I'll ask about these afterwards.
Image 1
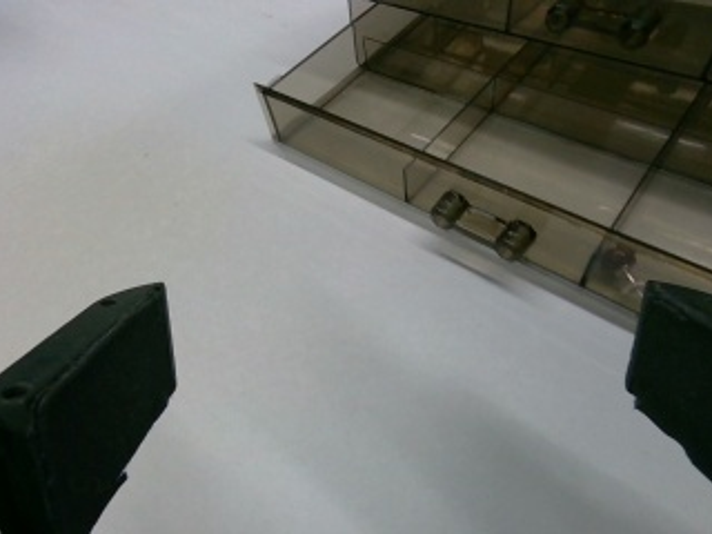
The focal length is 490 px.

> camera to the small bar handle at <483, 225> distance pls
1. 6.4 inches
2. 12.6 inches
1. 6.4 inches
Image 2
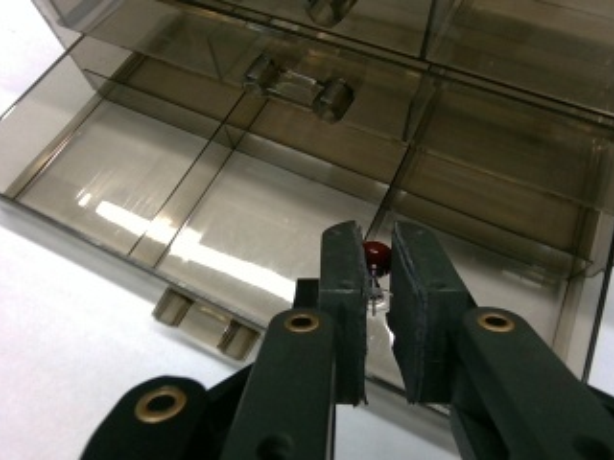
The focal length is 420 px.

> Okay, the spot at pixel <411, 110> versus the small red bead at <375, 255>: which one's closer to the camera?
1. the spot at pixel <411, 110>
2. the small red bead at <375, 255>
2. the small red bead at <375, 255>
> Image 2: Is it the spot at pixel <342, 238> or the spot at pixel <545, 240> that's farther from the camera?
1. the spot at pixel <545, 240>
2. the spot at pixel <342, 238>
1. the spot at pixel <545, 240>
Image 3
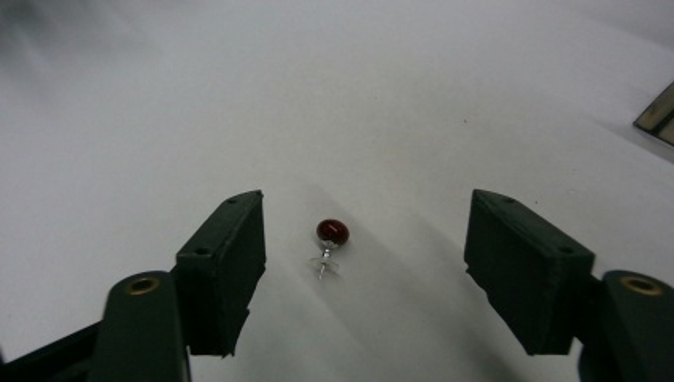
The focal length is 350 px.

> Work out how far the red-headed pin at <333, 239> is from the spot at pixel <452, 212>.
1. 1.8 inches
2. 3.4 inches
1. 1.8 inches
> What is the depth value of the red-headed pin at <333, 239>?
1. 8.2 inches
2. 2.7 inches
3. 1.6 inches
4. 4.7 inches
4. 4.7 inches
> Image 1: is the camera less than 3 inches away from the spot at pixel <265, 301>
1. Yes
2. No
2. No
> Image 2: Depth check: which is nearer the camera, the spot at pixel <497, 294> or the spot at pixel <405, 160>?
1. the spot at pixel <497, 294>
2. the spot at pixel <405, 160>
1. the spot at pixel <497, 294>
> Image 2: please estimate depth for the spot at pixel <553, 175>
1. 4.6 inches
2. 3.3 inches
1. 4.6 inches
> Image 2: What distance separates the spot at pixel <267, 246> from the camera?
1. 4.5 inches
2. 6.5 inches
2. 6.5 inches
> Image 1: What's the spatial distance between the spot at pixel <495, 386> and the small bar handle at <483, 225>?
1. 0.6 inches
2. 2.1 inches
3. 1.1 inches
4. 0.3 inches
2. 2.1 inches
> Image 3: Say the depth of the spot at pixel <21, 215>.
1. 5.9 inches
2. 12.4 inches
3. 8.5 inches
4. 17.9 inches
1. 5.9 inches
